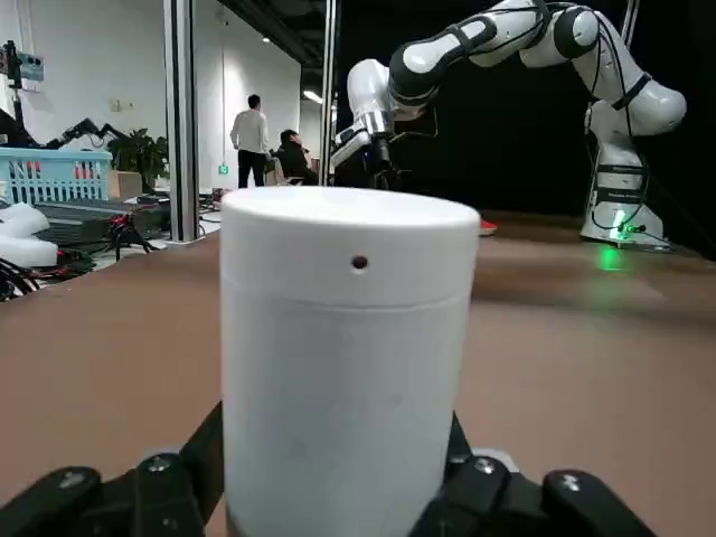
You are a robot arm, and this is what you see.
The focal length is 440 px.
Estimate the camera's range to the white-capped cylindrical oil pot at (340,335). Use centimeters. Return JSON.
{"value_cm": 8.4}
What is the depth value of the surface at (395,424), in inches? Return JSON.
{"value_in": 3.6}
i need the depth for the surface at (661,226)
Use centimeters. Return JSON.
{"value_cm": 116.7}
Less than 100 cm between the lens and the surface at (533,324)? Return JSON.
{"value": true}
